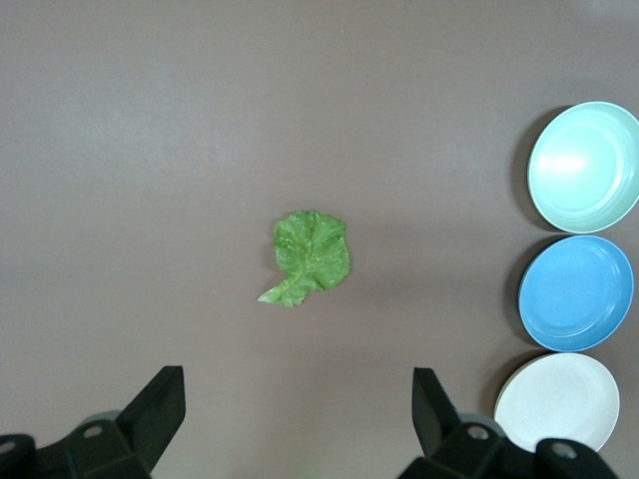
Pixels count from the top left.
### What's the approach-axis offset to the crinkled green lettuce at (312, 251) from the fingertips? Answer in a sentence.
To be level with the crinkled green lettuce at (312, 251), the gripper must still advance 16.6 inches.

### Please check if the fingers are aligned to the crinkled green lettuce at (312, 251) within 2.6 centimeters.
yes

